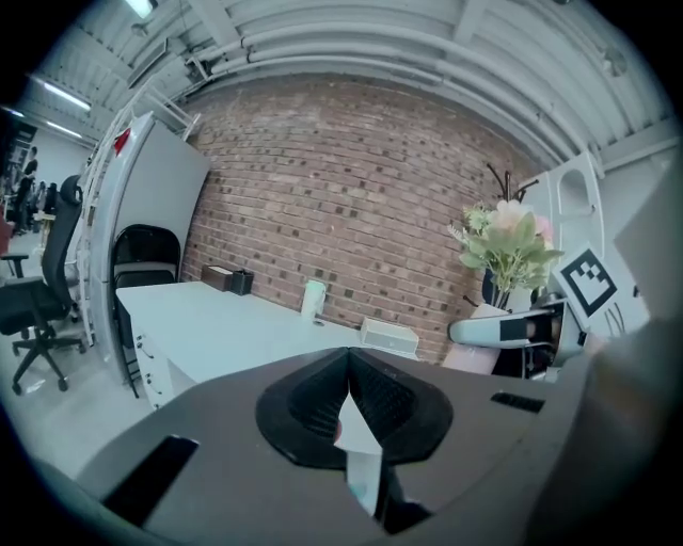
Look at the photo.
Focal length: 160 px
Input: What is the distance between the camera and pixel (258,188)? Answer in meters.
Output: approx. 0.821 metres
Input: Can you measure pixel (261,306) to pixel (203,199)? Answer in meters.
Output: approx. 0.873 metres
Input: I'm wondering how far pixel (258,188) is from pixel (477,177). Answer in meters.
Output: approx. 1.345 metres
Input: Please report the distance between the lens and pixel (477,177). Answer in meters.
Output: approx. 0.754 metres
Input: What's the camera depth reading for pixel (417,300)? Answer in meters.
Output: approx. 0.800 metres
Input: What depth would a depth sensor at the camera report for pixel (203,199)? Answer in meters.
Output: approx. 0.842 metres
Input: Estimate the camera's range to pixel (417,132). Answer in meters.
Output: approx. 0.763 metres
